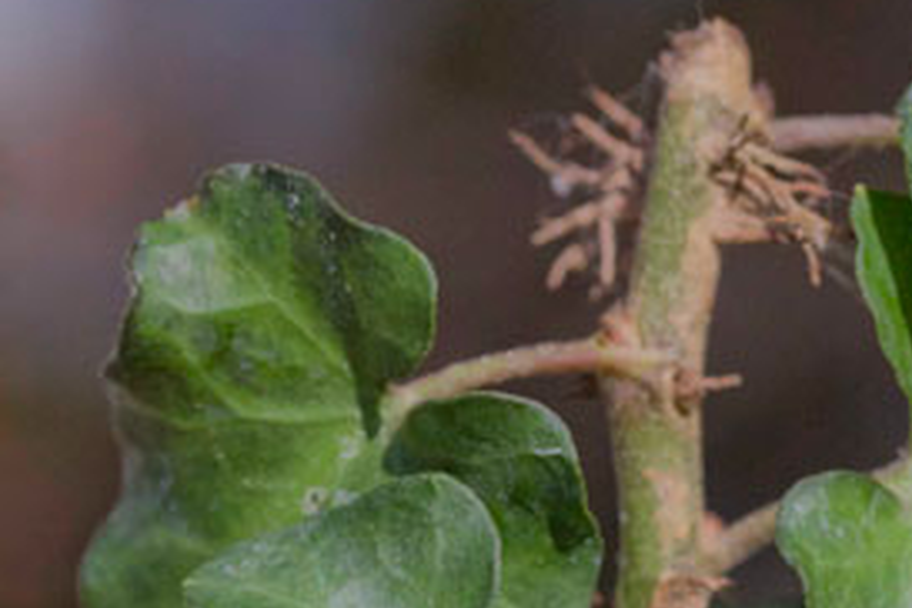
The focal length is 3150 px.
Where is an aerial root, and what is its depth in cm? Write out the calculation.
Pixel: (592, 188)
Edge pixels: (592, 292), (599, 88)
Size in the image = √((599 − 592)² + (292 − 88)²) = 204 px
True size ≈ 1.2 cm
Depth = focal length × true size / size in the image = 3150 × 1.2 / 204 = 18.5 cm
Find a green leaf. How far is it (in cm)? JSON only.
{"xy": [235, 409], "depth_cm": 18.6}
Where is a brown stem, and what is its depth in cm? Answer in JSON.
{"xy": [659, 442], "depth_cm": 18.2}
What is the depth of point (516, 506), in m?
0.179
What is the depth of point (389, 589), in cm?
17.3
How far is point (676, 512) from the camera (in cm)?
18.3
